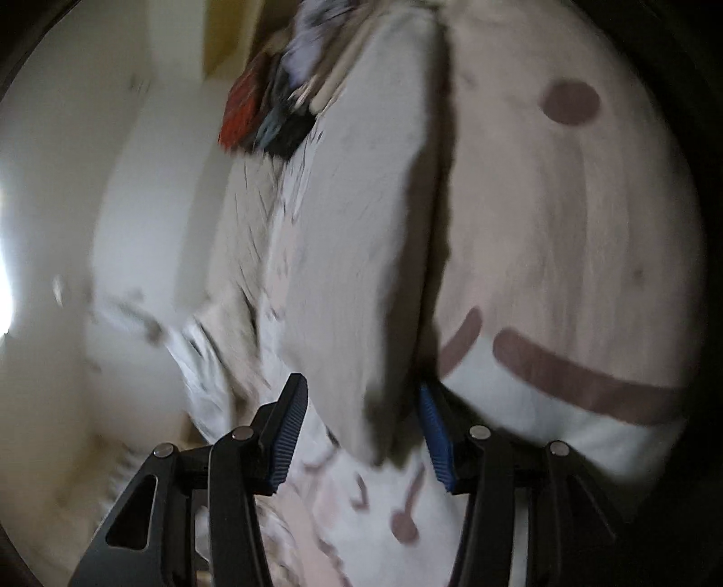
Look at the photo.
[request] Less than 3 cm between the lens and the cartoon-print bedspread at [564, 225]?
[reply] no
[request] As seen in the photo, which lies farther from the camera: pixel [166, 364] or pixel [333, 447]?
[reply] pixel [166, 364]
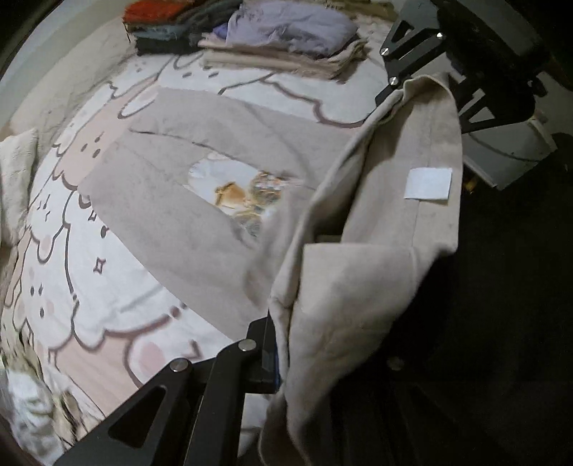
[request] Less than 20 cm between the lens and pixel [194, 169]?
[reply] no
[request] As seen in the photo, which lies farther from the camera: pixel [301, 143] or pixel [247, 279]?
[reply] pixel [301, 143]
